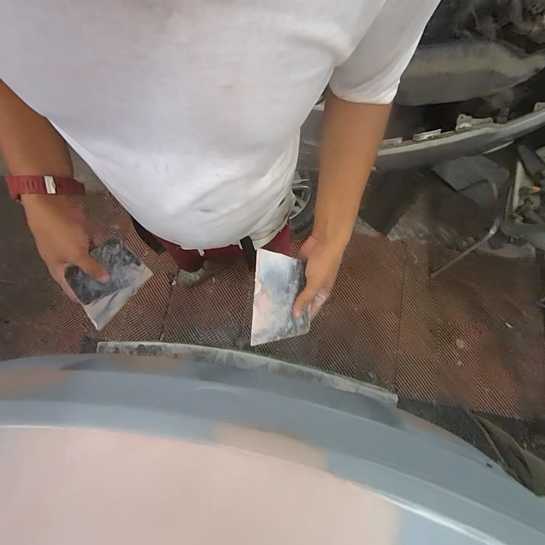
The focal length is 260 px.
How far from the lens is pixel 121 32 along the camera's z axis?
6.38 inches

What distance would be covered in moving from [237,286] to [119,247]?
96.5cm

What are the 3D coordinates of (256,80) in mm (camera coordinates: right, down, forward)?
(-12, -142, 192)

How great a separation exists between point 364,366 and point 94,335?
4.622 ft

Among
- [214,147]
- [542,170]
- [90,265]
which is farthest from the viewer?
[542,170]

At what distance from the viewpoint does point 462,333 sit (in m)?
1.34

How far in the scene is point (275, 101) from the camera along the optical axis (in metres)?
0.21

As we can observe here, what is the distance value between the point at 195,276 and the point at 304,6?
4.194 feet

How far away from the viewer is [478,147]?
1041 millimetres

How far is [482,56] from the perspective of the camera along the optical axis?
651mm

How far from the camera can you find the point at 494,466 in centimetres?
41.5

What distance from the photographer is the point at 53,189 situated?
13.35 inches

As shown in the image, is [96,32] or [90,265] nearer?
[96,32]

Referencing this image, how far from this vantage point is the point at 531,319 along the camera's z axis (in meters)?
1.31

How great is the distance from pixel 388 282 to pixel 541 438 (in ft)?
3.03

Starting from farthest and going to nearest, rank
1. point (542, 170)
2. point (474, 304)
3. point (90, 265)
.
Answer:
point (474, 304) > point (542, 170) > point (90, 265)

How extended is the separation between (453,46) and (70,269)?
0.98m

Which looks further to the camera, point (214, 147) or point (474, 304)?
point (474, 304)

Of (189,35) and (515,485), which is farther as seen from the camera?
(515,485)

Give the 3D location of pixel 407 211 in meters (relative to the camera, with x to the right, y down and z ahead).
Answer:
(0.750, -0.339, 1.450)

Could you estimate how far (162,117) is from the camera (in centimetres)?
22.1

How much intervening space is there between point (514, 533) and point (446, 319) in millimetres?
1221

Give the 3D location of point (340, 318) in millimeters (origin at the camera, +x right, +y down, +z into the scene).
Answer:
(366, 246, 1393)
